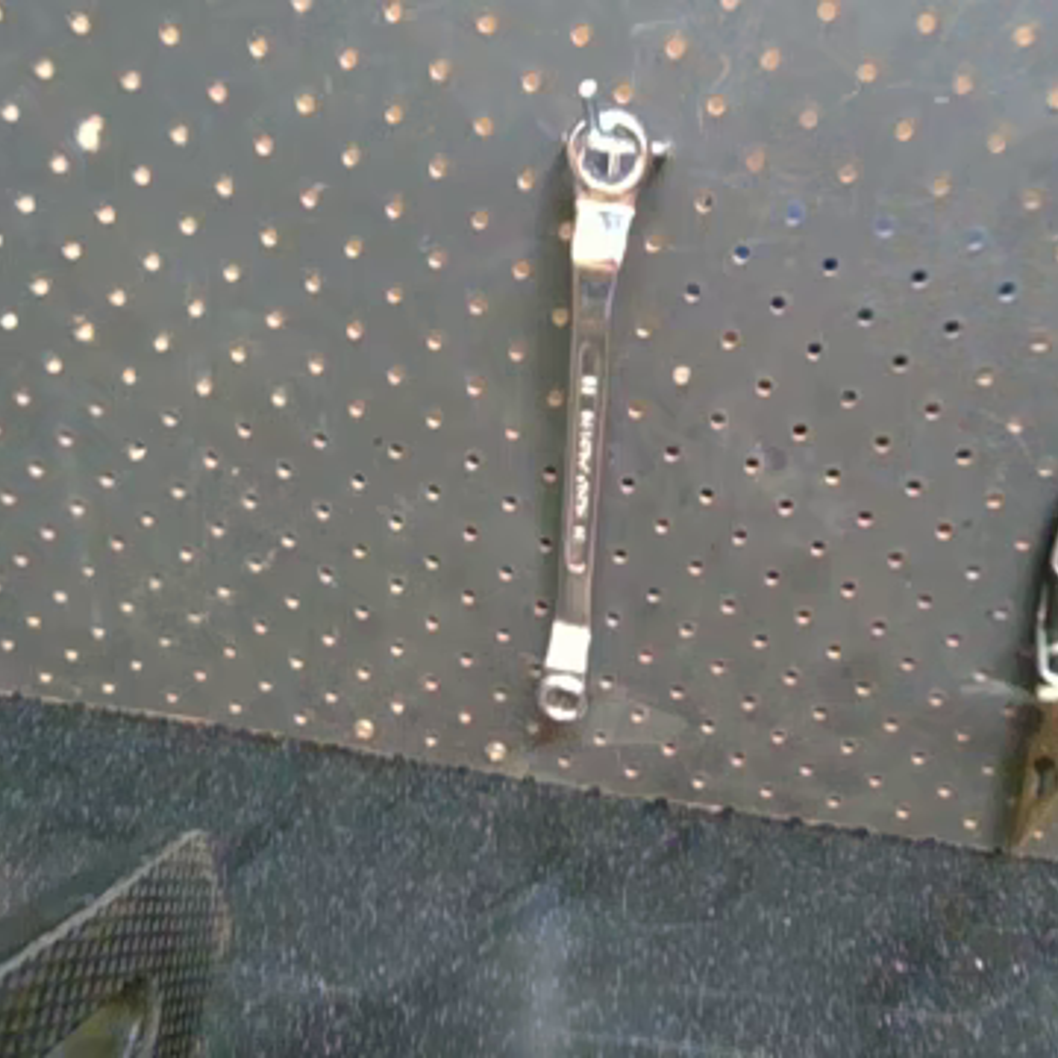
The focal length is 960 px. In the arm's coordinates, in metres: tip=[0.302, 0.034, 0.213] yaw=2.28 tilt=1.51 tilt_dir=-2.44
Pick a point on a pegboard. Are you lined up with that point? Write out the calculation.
Pegboard: pixel (157, 236)
Where the gripper would land if lowered straight down: below the image
Error right in the image ≈ -0.170 m
Error up in the image ≈ 0.223 m
Image right, in the arm's axes = (cos(yaw), sin(yaw)) = (cos(2.28), sin(2.28)) = (-0.651, 0.759)
Image up, in the arm's axes = (-sin(yaw), cos(yaw)) = (-0.759, -0.651)
Move = error right * image right + error up * image up = -0.170 * (-0.651, 0.759) + 0.223 * (-0.759, -0.651) = (-0.059, -0.274) m
Goal = tip + move = (0.302, 0.034) + (-0.059, -0.274) = (0.243, -0.240) m
Distance to move = sqrt((-0.059)^2 + (-0.274)^2) = 0.280 m
Lined up (within 0.02 m)? 0.280 >= 0.02, so no
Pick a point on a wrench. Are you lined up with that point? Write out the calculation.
Wrench: pixel (612, 157)
Where the gripper would land if lowered straight down: below the image
Error right in the image ≈ -0.031 m
Error up in the image ≈ 0.217 m
Image right, in the arm's axes = (cos(yaw), sin(yaw)) = (cos(2.28), sin(2.28)) = (-0.651, 0.759)
Image up, in the arm's axes = (-sin(yaw), cos(yaw)) = (-0.759, -0.651)
Move = error right * image right + error up * image up = -0.031 * (-0.651, 0.759) + 0.217 * (-0.759, -0.651) = (-0.145, -0.165) m
Goal = tip + move = (0.302, 0.034) + (-0.145, -0.165) = (0.157, -0.131) m
Distance to move = sqrt((-0.145)^2 + (-0.165)^2) = 0.220 m
Lined up (within 0.02 m)? 0.220 >= 0.02, so no
